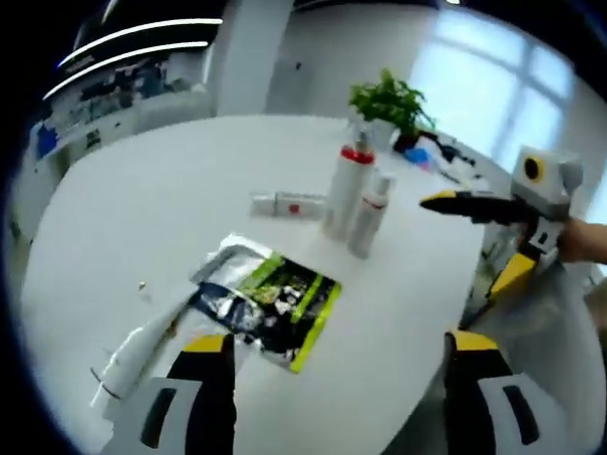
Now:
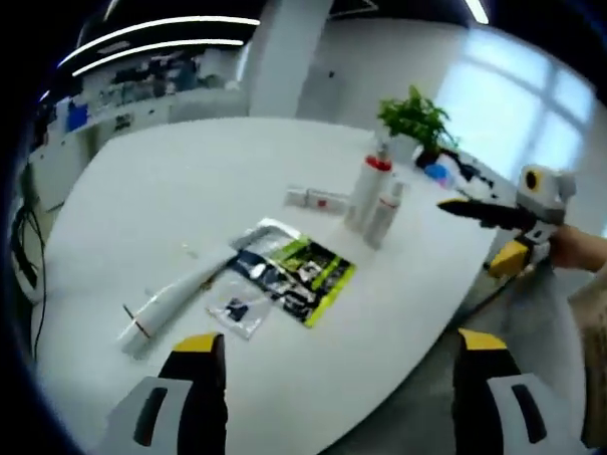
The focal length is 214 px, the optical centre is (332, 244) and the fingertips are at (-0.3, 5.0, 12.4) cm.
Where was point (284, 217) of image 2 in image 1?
[251, 231]
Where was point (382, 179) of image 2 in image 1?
[363, 174]
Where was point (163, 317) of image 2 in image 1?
[131, 377]
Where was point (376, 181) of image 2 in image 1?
[357, 177]
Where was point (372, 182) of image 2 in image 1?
[352, 179]
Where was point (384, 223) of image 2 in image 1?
[371, 228]
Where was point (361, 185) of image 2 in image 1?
[339, 183]
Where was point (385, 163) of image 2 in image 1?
[366, 155]
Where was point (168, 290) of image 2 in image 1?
[129, 343]
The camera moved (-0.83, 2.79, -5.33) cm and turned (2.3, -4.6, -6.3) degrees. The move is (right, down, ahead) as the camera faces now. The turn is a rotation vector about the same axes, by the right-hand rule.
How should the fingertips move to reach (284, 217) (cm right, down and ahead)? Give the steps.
Match in image 1: (251, 231)
Lens distortion: small
Without the rotation = (251, 231) rotated by (-2.3, 4.6, 6.3) degrees = (272, 232)
Shift in y = 232 - 217 = 15 px
Pixels from centre = 232 - 244 = -12 px
Depth = (focal length * move down - pixels from centre * move ahead) / shift = (214 * 2.79 - (-12) * (-5.33)) / 15 = (597.06 - 63.96) / 15 = 533.1 / 15 = 35.5 cm
Right of the camera ≈ -8.1 cm
Down from the camera ≈ -4.6 cm
Offset = (right, down, depth) - fingertips = (-8.1, -4.6, 35.5) - (-0.3, 5.0, 12.4) = (-7.8, -9.6, 23.1) cm
Would the fingertips close on that exact spot? no
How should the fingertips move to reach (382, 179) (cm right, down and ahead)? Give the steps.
Match in image 1: (363, 174)
Lens distortion: small
Without the rotation = (363, 174) rotated by (-2.3, 4.6, 6.3) degrees = (387, 187)
Shift in y = 187 - 179 = 8 px, too small to triangulate
Depth ≈ 30.8 cm
Right of the camera ≈ 7.7 cm
Down from the camera ≈ -9.9 cm
Offset = (right, down, depth) - fingertips = (7.7, -9.9, 30.8) - (-0.3, 5.0, 12.4) = (8.0, -14.9, 18.4) cm
Would the fingertips close on that exact spot? no
